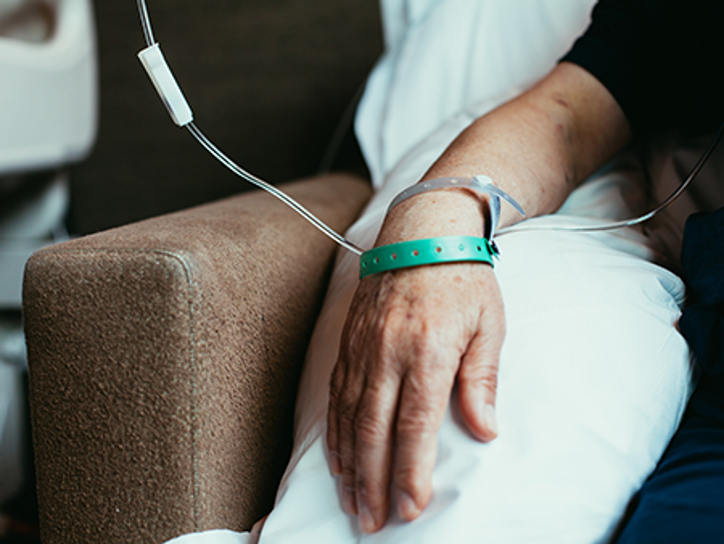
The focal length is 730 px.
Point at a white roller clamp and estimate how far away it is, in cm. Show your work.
Location: (166, 84)
Edge pixels: (147, 47), (185, 124)
Size in pixels = sqrt((185 - 147)**2 + (124 - 47)**2) = 86 px
Real size ~ 4.9 cm
Distance = focal length * real size / size in pixels = 730 * 4.9 / 86 = 41.6 cm
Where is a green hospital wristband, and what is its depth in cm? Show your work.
Location: (425, 253)
Edge pixels: (359, 261), (493, 247)
Size in pixels = sqrt((493 - 359)**2 + (261 - 247)**2) = 135 px
Real size ~ 7.1 cm
Distance = focal length * real size / size in pixels = 730 * 7.1 / 135 = 38.4 cm
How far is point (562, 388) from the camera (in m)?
0.363
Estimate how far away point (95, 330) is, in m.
0.380
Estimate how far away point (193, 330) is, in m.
0.376
